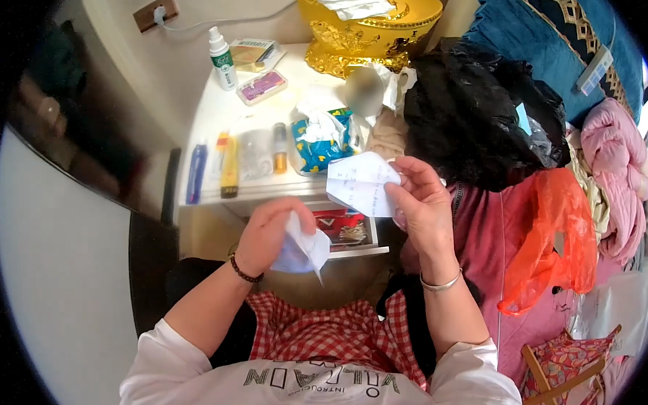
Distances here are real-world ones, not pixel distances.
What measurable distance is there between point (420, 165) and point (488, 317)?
350mm

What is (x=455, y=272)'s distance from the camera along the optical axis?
0.245 meters

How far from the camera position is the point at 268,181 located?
33.4 centimetres

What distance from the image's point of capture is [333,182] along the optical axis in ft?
0.890

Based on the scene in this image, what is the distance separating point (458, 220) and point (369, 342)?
31.0cm

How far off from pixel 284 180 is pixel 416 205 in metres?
0.193

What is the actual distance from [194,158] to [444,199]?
383 millimetres

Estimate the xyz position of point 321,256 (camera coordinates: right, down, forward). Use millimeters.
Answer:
(-4, 71, 288)

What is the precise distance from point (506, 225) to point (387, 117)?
31.4 cm

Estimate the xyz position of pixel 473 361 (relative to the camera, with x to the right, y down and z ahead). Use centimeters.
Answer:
(19.3, 20.9, 18.6)

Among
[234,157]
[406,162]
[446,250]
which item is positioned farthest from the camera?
[234,157]

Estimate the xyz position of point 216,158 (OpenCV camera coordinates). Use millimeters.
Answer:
(-180, -74, 337)

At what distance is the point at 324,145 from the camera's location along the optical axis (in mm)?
322

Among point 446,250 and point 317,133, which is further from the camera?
point 317,133

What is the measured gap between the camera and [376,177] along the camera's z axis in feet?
0.891

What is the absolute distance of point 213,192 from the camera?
1.092 ft

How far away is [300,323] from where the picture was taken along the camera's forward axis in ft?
1.384

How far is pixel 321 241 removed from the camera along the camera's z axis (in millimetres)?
295

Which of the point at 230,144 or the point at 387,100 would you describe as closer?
the point at 387,100

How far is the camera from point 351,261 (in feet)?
3.310

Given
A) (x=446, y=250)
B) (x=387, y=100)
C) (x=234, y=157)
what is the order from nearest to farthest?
(x=446, y=250) → (x=387, y=100) → (x=234, y=157)

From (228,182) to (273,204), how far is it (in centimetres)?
11.0
